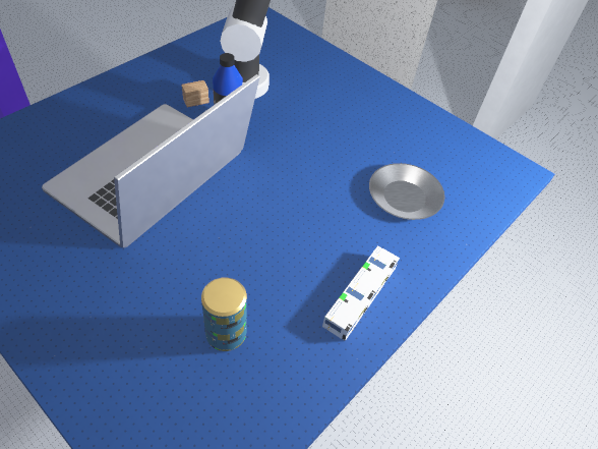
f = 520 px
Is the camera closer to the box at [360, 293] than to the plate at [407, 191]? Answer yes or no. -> Yes.
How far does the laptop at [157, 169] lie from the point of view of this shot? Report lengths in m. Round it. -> Roughly 0.85 meters.
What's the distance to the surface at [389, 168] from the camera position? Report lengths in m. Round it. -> Roughly 1.11 meters.
